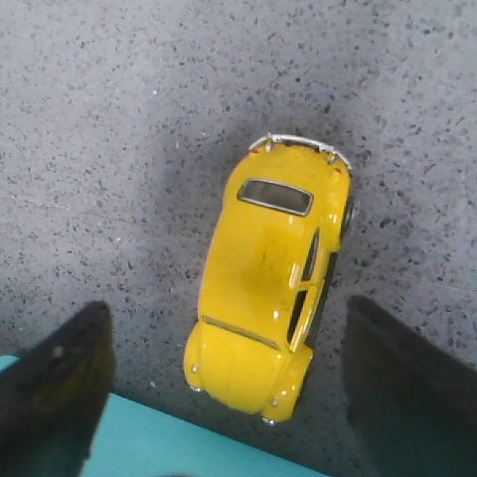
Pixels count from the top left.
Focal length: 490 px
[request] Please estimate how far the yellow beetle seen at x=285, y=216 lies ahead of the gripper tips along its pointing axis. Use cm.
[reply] 5.6 centimetres
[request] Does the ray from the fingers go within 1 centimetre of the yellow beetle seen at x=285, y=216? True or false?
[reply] false
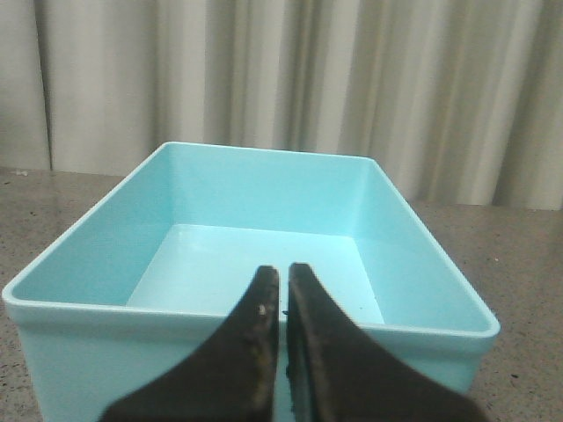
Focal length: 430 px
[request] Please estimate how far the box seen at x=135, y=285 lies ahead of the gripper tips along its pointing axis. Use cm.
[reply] 24.2 centimetres
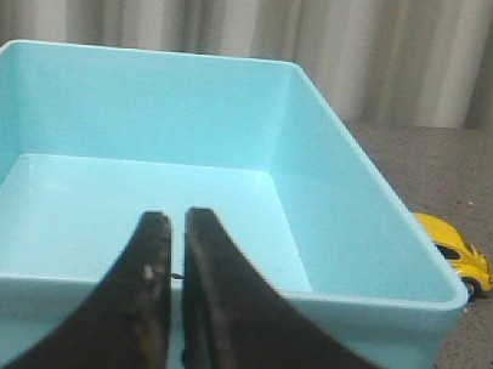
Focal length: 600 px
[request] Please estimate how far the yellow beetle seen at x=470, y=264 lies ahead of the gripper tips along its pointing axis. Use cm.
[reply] 22.9 centimetres
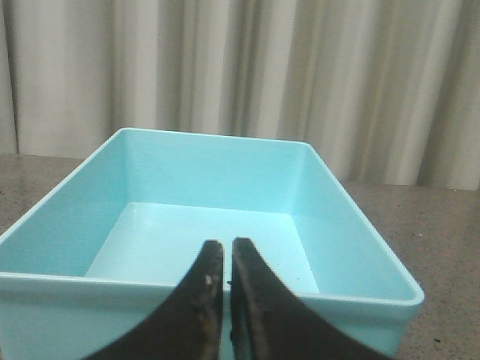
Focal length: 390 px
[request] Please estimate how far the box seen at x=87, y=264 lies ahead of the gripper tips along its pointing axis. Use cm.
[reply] 22.3 centimetres
